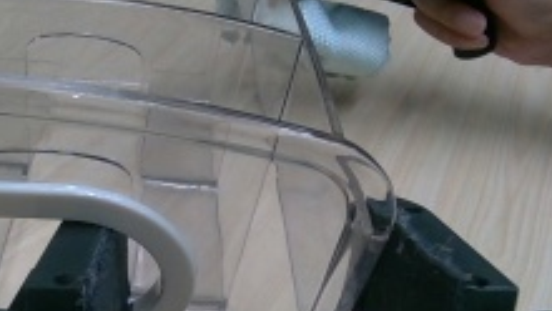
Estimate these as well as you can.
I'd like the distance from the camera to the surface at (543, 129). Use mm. 404mm
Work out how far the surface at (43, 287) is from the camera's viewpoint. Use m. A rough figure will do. 0.06m
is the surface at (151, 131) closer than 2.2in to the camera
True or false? False
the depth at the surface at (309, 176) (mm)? 83mm
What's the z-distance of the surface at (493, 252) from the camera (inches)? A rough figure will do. 11in
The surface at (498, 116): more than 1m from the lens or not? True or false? False
